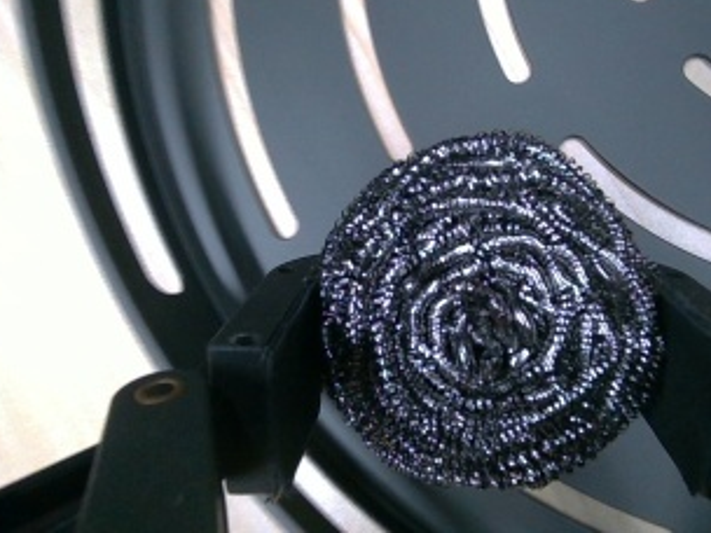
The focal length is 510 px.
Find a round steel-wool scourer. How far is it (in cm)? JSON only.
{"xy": [494, 340], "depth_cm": 6.2}
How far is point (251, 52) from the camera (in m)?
0.153
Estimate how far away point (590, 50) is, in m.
0.144
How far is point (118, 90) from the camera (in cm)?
15.6
